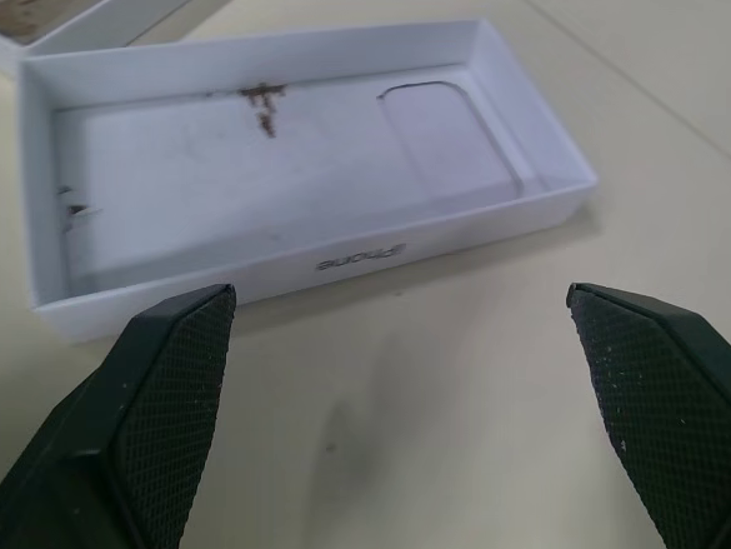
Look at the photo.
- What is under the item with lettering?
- A pale, flat surface
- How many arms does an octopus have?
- An octopus has eight arms.
- Check which of the point at column 178, row 534 and the white box at column 305, row 168 is farther from the camera.
- The white box at column 305, row 168.
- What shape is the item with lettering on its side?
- It is a shallow rectangle with an open top.
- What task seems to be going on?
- Reaching for an open white box
